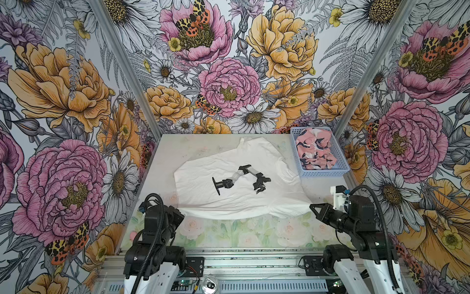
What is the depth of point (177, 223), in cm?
64.3
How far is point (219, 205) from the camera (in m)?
0.90
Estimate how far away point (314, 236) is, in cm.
83.7
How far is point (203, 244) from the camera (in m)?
0.81
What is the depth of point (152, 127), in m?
1.19
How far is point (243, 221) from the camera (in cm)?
87.7
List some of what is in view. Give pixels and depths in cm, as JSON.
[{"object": "pink patterned garment", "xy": [313, 144], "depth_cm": 111.2}]
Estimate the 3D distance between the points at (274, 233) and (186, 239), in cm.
39.8
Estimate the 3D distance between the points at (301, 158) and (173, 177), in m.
0.73
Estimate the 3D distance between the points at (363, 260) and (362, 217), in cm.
11.1
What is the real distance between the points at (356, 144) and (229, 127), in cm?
77.1
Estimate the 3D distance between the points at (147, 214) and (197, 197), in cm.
44.4
